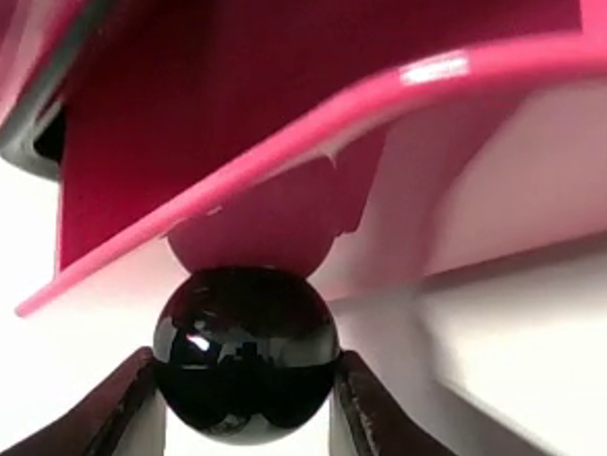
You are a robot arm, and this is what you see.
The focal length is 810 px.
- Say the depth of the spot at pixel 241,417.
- roughly 12.5 centimetres
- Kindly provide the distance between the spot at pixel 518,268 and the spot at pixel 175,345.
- roughly 5.6 centimetres
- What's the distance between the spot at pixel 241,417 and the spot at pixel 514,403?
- roughly 4.3 centimetres
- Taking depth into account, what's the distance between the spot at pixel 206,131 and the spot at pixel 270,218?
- roughly 10.7 centimetres
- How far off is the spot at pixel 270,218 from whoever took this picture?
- roughly 10.8 centimetres
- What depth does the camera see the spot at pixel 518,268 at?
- roughly 13.0 centimetres
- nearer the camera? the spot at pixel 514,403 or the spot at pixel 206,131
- the spot at pixel 514,403
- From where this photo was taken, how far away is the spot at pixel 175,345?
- roughly 12.6 centimetres
